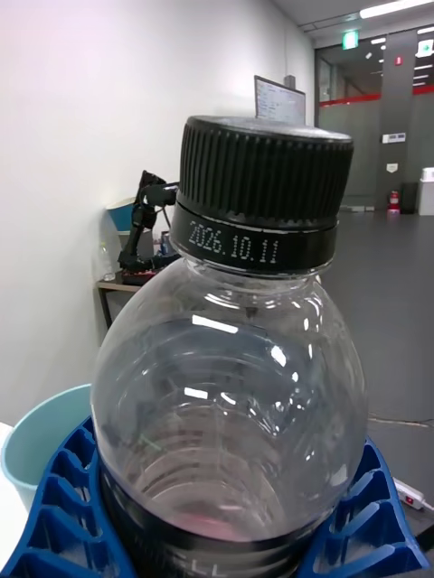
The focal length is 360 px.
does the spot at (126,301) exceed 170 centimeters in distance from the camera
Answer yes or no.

yes

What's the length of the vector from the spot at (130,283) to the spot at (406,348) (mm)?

1785 millimeters

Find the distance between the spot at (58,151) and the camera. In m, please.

1.651 meters

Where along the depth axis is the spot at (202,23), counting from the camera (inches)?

104.1 inches

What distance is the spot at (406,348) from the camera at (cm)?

228.8 centimeters

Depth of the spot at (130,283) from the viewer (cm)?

183.4 centimeters

